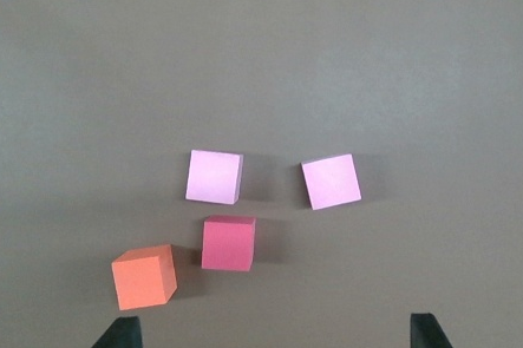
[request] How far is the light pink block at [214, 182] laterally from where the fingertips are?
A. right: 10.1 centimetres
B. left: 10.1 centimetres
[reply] B
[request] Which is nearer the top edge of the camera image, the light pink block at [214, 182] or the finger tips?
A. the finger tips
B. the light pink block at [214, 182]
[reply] B
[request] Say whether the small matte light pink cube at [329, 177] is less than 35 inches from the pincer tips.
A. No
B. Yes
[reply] B
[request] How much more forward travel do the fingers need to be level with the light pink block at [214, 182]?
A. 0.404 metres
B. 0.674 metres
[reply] A
